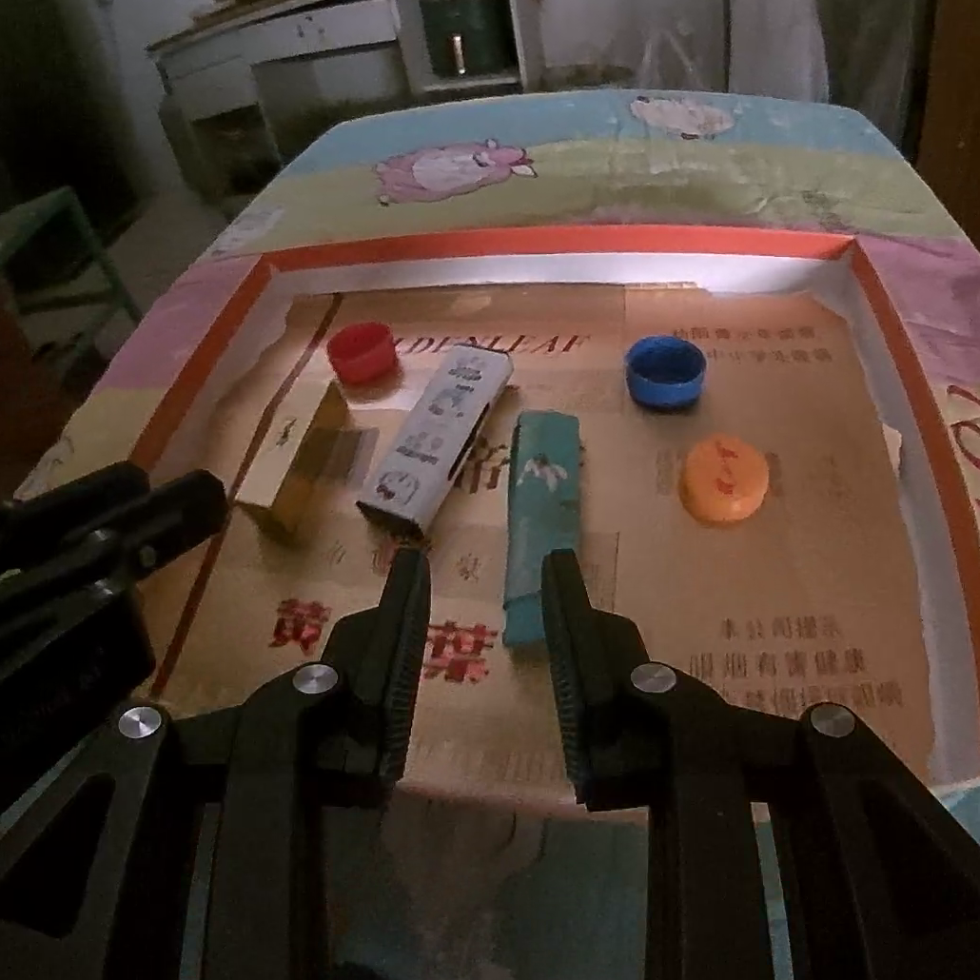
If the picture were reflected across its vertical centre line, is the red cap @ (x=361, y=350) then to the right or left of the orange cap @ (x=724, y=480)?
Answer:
right
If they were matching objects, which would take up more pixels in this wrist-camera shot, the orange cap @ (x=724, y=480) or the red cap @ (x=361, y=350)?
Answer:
the orange cap
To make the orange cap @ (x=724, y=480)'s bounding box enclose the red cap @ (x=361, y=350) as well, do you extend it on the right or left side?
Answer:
left
